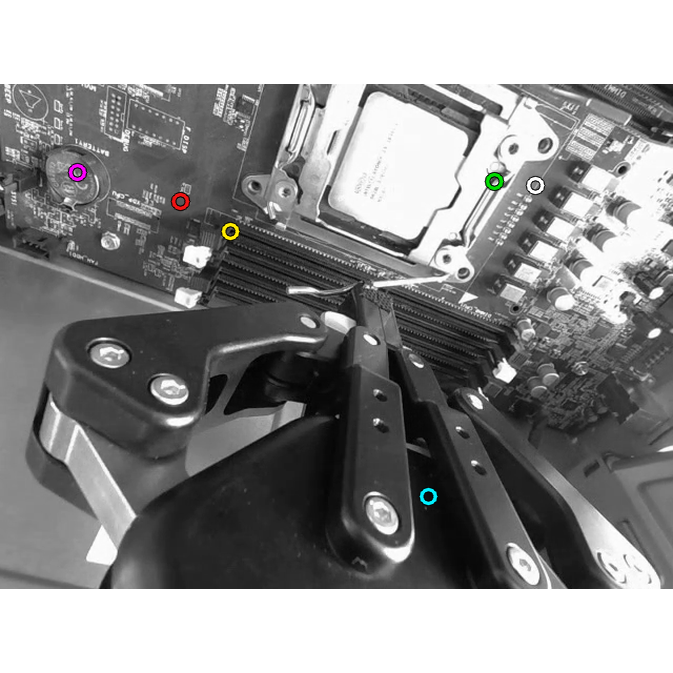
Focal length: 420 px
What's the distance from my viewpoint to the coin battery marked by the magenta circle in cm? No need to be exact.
16 centimeters
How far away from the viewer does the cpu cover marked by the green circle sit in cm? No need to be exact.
16 centimeters
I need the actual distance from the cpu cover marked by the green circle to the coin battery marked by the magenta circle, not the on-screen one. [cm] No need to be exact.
16 centimeters
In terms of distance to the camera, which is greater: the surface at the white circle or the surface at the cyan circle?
the surface at the white circle
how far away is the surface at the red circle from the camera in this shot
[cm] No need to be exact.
17 centimeters
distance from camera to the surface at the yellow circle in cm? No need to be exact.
17 centimeters
